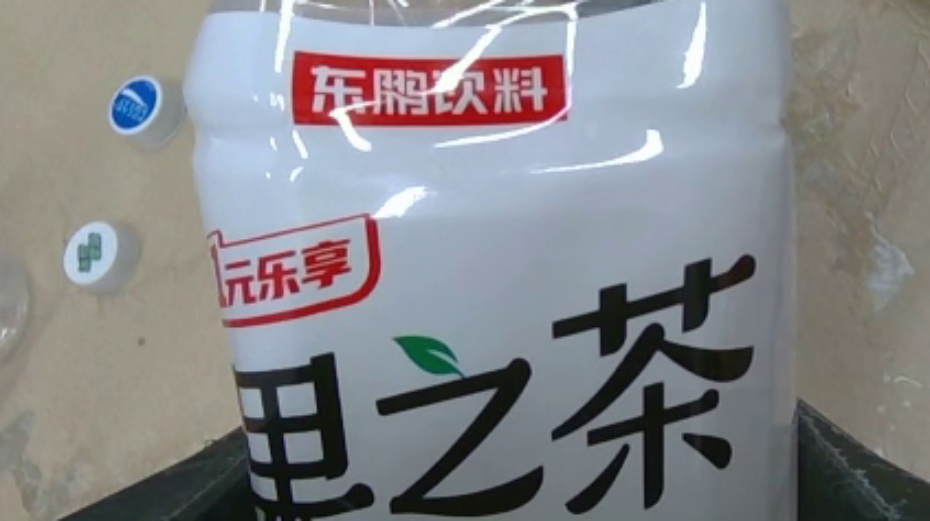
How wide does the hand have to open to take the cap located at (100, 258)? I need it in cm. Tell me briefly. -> 3.2 cm or so.
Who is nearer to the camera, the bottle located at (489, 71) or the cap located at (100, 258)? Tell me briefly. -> The bottle is closest.
